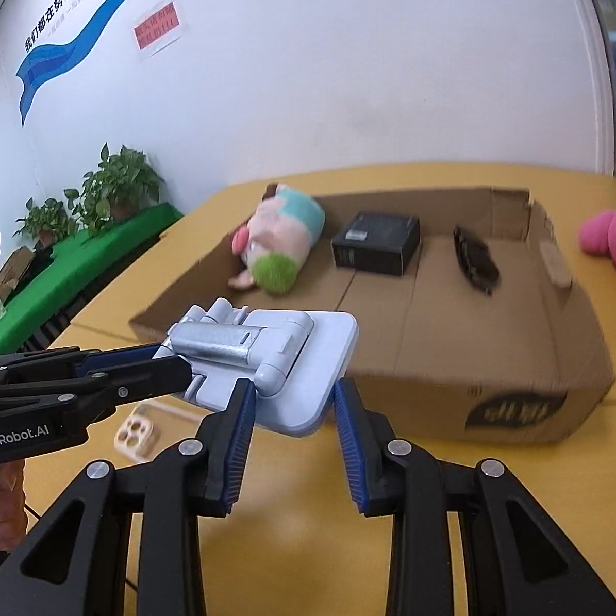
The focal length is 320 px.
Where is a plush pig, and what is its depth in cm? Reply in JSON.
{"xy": [275, 242], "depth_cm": 39.3}
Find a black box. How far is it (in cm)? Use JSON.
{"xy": [378, 242], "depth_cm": 38.9}
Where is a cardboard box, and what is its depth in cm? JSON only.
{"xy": [515, 365], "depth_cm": 23.8}
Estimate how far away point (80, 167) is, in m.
1.372
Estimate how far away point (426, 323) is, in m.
0.315
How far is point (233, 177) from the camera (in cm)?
109.4
